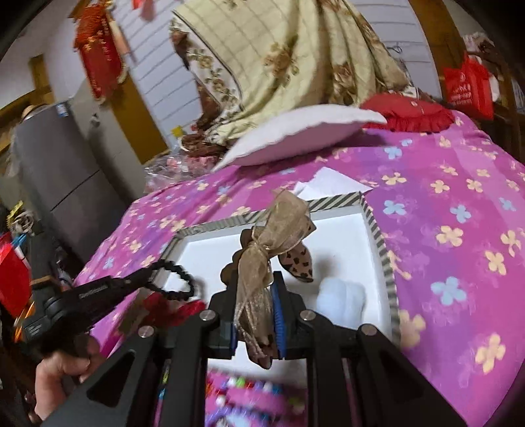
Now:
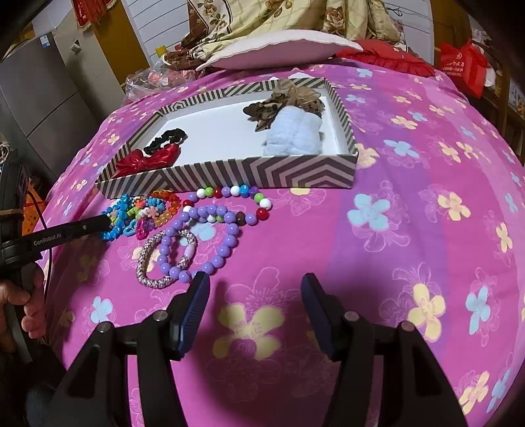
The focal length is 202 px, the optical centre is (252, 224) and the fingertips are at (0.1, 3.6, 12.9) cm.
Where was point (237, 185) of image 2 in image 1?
[271, 382]
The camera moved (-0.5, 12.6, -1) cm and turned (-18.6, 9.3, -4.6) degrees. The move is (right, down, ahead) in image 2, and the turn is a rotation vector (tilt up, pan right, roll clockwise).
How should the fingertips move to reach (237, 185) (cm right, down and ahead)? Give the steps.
In image 1: (271, 382)
Lens distortion: too large to triangulate
Estimated depth ≈ 18.6 cm
Right of the camera = (x − centre x) × depth ÷ focal length = (237 − 252) × 18.6 ÷ 202 = -1.4 cm
Down from the camera = (y − centre y) × depth ÷ focal length = (185 − 224) × 18.6 ÷ 202 = -3.6 cm
Offset = (right, down, depth) − fingertips = (-1.4, -3.6, 18.6) − (0.1, 3.6, 12.9) = (-1.5, -7.2, 5.7) cm
If I closed now, would that point be between the fingertips? no
